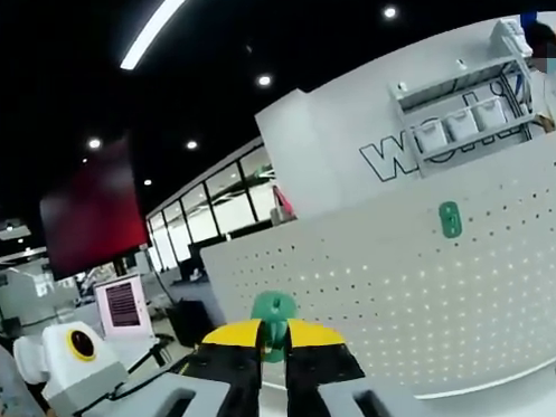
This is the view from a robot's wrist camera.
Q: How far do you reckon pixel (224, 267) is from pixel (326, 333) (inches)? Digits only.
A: 15.7
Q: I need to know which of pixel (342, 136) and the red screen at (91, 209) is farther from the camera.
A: pixel (342, 136)
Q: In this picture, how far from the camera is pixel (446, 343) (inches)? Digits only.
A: 9.3
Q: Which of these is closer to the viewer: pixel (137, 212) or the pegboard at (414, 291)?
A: pegboard at (414, 291)
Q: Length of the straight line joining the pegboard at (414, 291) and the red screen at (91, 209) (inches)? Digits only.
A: 33.5
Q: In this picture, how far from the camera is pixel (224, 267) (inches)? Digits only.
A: 18.2
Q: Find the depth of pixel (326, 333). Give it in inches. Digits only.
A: 3.5
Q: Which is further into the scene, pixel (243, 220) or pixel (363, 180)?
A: pixel (243, 220)
